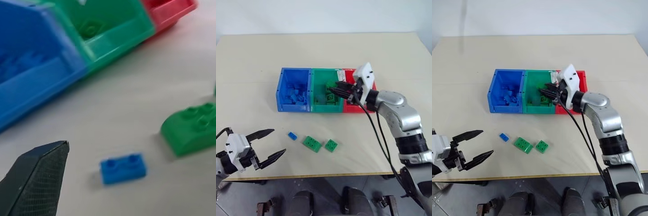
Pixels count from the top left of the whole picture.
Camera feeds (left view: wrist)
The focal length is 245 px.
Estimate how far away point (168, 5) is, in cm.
32.8
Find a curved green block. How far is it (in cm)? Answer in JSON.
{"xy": [201, 127], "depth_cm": 18.2}
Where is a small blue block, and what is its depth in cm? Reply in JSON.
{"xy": [122, 168], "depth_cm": 17.1}
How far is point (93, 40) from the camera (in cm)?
24.4
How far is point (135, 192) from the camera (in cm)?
16.2
